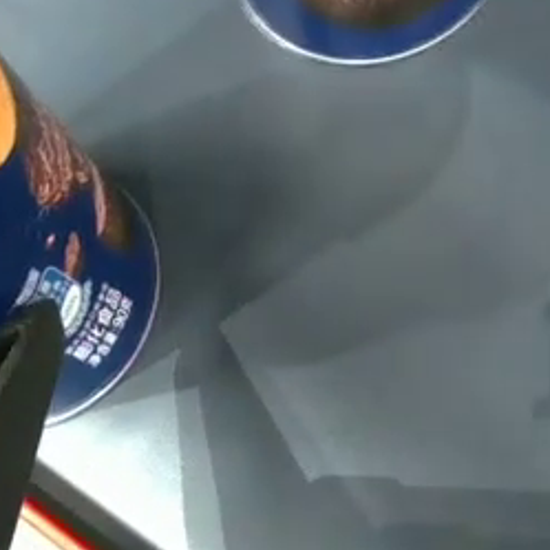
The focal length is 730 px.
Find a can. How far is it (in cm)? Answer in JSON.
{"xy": [345, 7], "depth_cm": 16.0}
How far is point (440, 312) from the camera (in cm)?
15.9
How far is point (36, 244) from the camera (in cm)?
12.1
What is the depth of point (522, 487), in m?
0.147
